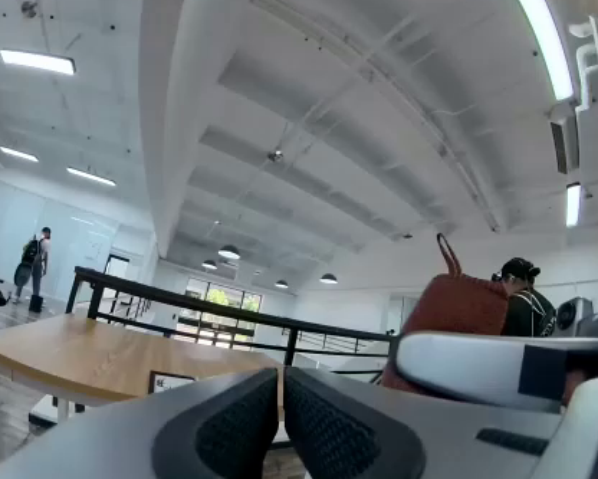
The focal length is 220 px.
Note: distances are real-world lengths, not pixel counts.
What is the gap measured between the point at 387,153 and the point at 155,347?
3.850 metres

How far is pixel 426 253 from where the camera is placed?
19.373ft

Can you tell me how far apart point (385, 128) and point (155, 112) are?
9.457 ft

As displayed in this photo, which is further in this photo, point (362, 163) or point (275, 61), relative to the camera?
point (362, 163)

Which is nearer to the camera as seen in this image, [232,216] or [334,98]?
[334,98]

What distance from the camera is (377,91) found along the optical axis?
242.5 centimetres

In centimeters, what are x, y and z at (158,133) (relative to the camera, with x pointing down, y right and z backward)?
(-93.1, -115.4, -155.2)

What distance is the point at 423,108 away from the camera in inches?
94.75

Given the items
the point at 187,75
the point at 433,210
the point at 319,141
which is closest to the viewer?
the point at 187,75

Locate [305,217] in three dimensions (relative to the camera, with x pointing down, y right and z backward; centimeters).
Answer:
(-61.0, 18.4, -612.4)

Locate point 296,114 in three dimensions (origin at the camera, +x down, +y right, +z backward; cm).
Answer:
(-183.5, -0.9, -300.6)

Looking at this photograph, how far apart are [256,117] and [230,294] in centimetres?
580.3

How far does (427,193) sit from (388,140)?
1632 mm

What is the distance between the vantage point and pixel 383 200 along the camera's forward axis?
475.8 centimetres

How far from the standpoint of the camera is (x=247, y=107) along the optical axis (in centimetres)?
311.8

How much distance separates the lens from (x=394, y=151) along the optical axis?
3.329 m

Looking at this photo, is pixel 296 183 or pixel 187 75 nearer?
pixel 187 75

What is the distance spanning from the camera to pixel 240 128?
3590mm

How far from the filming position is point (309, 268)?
26.542 feet

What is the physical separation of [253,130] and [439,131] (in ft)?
9.404

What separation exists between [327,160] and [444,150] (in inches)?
76.85

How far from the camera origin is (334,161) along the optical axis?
12.902 feet

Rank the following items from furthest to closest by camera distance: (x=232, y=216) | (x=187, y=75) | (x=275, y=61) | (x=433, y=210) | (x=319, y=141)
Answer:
(x=232, y=216), (x=433, y=210), (x=319, y=141), (x=275, y=61), (x=187, y=75)
